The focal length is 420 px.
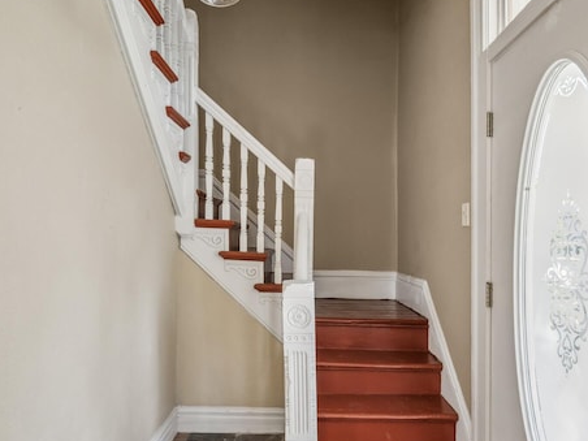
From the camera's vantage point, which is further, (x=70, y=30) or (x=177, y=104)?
(x=177, y=104)

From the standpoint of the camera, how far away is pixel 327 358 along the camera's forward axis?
2.38 meters

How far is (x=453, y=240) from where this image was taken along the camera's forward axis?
2179 millimetres

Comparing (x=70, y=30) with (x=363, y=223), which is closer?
(x=70, y=30)

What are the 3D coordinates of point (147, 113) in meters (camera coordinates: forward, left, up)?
(2.13, 0.70, 0.52)

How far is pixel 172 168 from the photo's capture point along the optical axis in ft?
8.08

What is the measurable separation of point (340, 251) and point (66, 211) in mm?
2571

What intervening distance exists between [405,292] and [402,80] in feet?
5.85

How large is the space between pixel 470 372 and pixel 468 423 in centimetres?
24

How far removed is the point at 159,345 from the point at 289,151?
2.05m

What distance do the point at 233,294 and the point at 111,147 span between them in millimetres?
1201

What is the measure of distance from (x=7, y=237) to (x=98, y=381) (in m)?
0.75

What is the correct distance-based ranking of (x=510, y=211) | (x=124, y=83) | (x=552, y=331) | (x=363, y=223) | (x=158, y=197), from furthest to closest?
1. (x=363, y=223)
2. (x=158, y=197)
3. (x=124, y=83)
4. (x=510, y=211)
5. (x=552, y=331)

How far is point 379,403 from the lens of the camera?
2.16 meters

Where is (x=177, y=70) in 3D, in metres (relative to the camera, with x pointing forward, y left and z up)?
(2.64, 0.69, 0.90)

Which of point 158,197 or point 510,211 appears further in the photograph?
point 158,197

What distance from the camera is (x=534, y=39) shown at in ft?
4.67

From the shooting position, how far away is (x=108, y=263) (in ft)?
5.73

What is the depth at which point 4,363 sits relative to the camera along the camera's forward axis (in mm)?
1135

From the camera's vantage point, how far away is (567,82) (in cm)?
126

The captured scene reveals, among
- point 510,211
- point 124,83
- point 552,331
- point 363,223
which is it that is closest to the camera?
point 552,331

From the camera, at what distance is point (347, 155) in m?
3.74

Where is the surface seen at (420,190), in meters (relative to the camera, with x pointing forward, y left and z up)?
(2.87, -0.89, 0.21)
